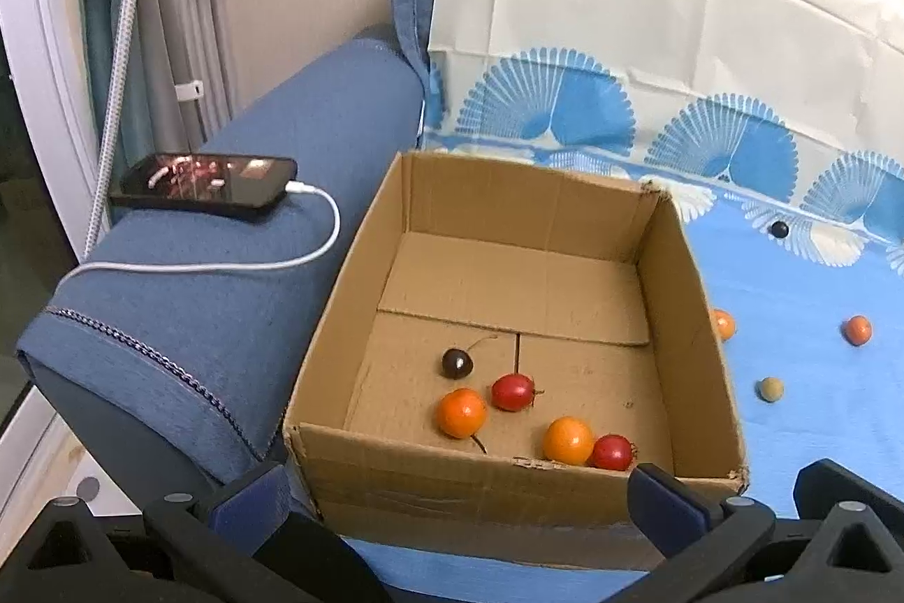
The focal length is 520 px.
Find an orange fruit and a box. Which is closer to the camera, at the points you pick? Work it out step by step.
Orange fruit: at (567, 441), depth ≈ 36.7 cm
Box: at (571, 277), depth ≈ 54.3 cm
Compare the depths: 36.7 < 54.3
Closer: orange fruit
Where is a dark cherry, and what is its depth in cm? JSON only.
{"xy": [455, 362], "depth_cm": 43.2}
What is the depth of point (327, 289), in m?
0.41
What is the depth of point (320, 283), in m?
0.40
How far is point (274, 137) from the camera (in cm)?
46.3
